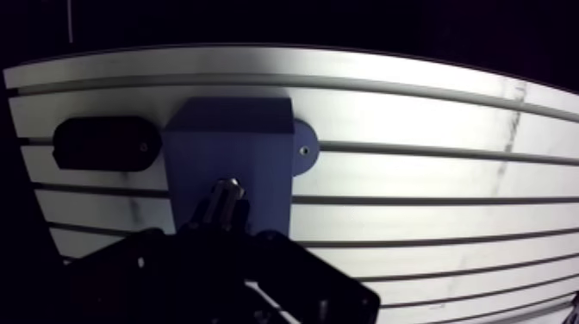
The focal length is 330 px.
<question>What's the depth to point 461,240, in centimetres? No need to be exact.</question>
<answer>31</answer>
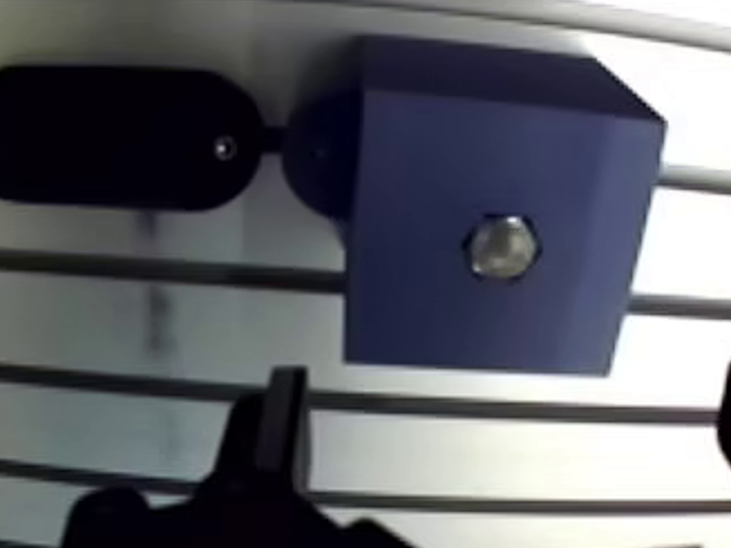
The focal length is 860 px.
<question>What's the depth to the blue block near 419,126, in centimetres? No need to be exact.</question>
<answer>20</answer>
